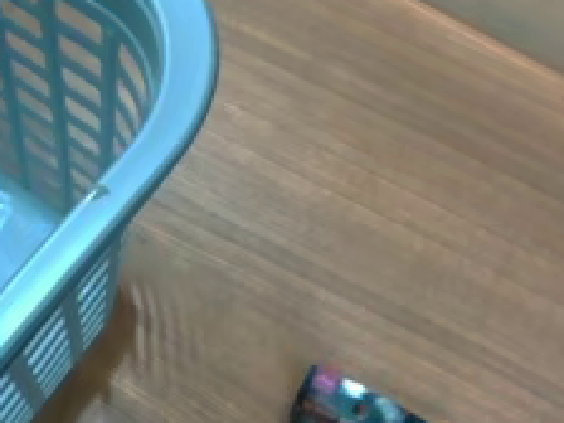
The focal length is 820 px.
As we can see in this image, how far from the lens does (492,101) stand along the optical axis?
63.7 centimetres

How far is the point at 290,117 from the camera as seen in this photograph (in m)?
0.611

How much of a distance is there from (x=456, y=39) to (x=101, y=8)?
15.51 inches

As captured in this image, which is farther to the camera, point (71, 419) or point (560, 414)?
point (560, 414)

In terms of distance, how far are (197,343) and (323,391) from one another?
0.284 feet

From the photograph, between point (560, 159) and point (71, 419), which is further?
point (560, 159)

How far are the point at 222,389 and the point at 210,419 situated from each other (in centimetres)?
2.1

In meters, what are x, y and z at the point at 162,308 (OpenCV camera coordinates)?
(-0.081, 0.065, 0.537)

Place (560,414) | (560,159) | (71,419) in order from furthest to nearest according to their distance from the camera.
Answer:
(560,159) → (560,414) → (71,419)

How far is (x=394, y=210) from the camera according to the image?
59.0 cm

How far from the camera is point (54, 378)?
425 mm

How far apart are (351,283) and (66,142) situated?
22.2cm

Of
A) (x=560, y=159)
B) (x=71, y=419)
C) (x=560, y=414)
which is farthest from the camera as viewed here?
(x=560, y=159)

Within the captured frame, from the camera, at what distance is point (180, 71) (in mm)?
282

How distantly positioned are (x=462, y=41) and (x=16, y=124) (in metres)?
0.355

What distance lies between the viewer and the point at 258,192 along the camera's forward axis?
58.2 centimetres

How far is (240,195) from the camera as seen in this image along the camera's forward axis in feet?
1.901

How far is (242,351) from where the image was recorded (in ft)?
1.748

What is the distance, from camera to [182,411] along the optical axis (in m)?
0.510

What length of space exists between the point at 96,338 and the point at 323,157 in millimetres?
207

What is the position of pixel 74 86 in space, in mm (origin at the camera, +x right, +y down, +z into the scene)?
(-100, -59, 385)

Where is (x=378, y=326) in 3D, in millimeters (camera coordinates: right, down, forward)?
(62, 77, 552)
